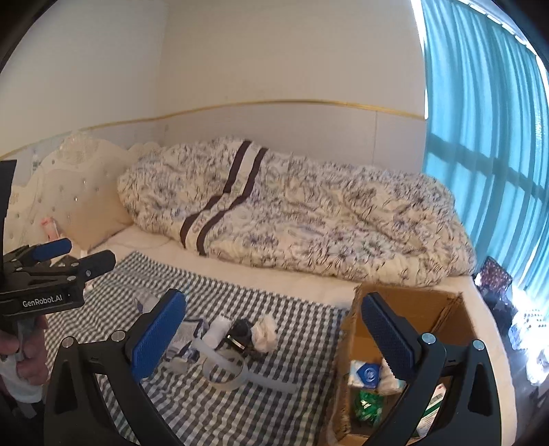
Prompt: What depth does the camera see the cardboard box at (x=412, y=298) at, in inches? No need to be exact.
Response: about 12 inches

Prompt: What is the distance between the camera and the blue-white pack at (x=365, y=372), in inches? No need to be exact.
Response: about 11 inches

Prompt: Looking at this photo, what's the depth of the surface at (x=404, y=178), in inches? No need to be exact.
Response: about 30 inches

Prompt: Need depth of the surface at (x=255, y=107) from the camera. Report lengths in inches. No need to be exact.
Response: about 48 inches

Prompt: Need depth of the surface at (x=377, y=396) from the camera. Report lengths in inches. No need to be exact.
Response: about 10 inches

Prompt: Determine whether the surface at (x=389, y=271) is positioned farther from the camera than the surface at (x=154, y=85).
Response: no

